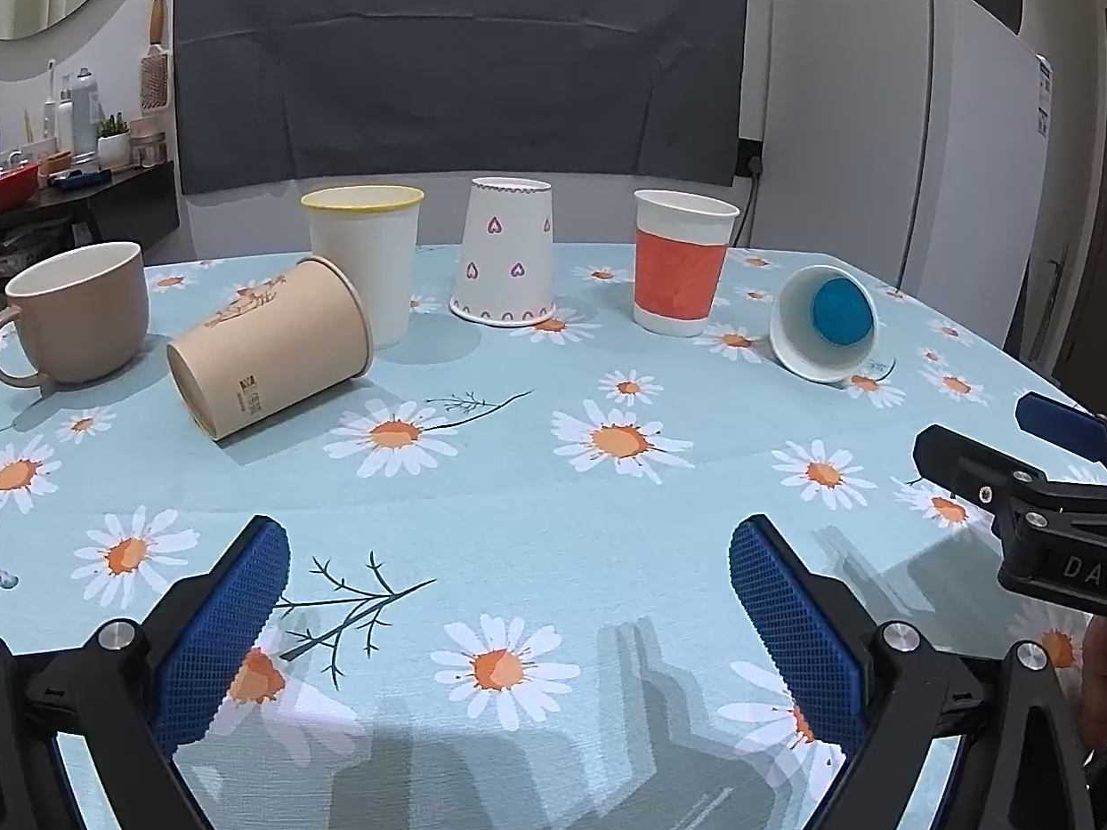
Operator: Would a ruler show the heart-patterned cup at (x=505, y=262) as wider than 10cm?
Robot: no
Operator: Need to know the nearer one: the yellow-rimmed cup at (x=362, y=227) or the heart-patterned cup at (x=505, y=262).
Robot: yellow-rimmed cup
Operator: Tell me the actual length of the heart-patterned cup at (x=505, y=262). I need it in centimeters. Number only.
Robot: 9.7
